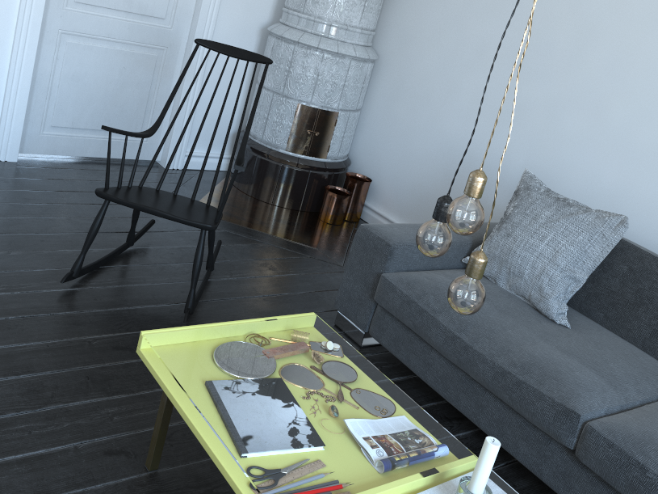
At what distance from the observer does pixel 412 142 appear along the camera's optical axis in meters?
4.35

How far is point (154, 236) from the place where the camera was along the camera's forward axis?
140 inches

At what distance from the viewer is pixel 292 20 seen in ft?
13.8

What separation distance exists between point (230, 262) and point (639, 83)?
6.91ft

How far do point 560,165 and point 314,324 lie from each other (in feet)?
30.8

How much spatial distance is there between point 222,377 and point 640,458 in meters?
9.35

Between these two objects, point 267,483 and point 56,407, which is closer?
point 56,407

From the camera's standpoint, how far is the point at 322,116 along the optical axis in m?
4.31

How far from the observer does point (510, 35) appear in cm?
377

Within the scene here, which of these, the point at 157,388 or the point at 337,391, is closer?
the point at 157,388

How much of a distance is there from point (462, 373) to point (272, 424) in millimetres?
8873

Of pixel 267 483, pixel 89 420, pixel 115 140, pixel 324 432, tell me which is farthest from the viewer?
pixel 324 432

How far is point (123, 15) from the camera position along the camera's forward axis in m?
4.02

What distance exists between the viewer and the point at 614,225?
2.90 m

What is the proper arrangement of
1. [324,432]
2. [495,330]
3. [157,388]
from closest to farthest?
[157,388]
[495,330]
[324,432]

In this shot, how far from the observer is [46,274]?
2.91m

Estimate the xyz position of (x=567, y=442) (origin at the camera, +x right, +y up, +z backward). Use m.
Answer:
(0.73, -0.59, -2.32)

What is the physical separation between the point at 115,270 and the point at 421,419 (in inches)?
400

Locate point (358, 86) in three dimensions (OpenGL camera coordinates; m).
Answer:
(0.18, 1.00, -4.35)

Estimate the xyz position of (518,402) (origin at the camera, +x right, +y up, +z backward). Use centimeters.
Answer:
(62, -50, -244)

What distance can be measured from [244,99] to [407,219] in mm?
1369

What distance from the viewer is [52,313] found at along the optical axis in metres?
2.67
